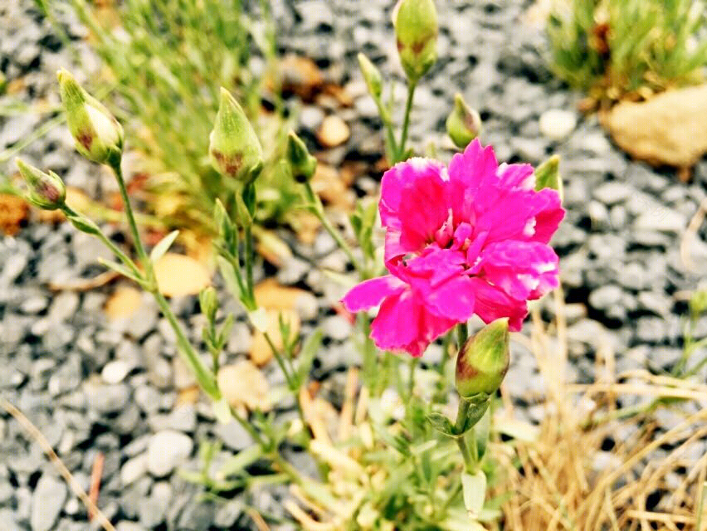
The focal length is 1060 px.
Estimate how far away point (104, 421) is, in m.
0.305
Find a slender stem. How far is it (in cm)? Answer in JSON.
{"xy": [289, 384], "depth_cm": 26.0}
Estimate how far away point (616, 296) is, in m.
0.329
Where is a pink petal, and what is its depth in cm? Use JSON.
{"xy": [408, 205], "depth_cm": 18.6}
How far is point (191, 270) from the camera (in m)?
0.337
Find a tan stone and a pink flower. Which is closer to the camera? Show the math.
Tan stone: at (274, 334), depth ≈ 32.6 cm
Pink flower: at (458, 248), depth ≈ 18.9 cm
Compare the depths: 18.9 < 32.6
Closer: pink flower
